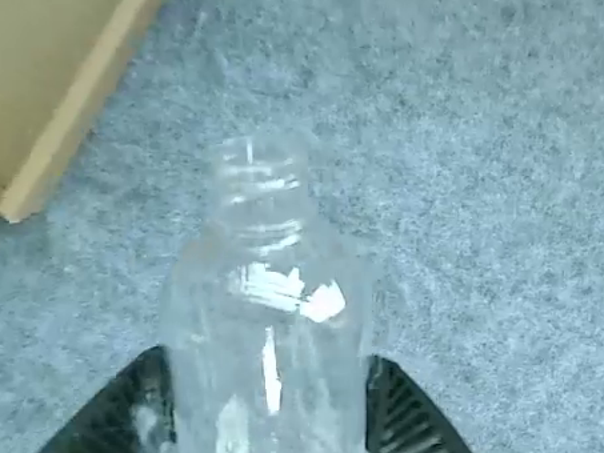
> how far away is pixel (18, 141) from the camera in this shot
(A) 0.124 metres
(B) 0.345 metres
(C) 0.206 metres
C
> how far away is pixel (392, 399) from the camera in this shot
(A) 0.029 metres
(B) 0.057 metres
(C) 0.111 metres
(D) 0.215 metres
C
> how far away is pixel (466, 419) from the camera in this shot
(A) 0.248 metres
(B) 0.128 metres
A
> how far away is pixel (124, 55) from the camera in this shot
(A) 0.413 metres
(B) 0.193 metres
(C) 0.090 metres
B
> how far away is pixel (462, 261) from the camera in this shot
(A) 0.243 metres
(B) 0.881 metres
(C) 0.373 metres
(D) 0.573 metres
A
> how far away is pixel (99, 45) from the camera in this shot
(A) 0.079 metres
(B) 0.809 metres
(C) 0.372 metres
(D) 0.171 metres
D
> So how far away from us is pixel (471, 229) in this picture?
(A) 0.242 metres
(B) 0.085 metres
(C) 0.144 metres
A
> How far are pixel (466, 419) and pixel (392, 399) from each other?
(A) 0.083 metres
(B) 0.154 metres
B
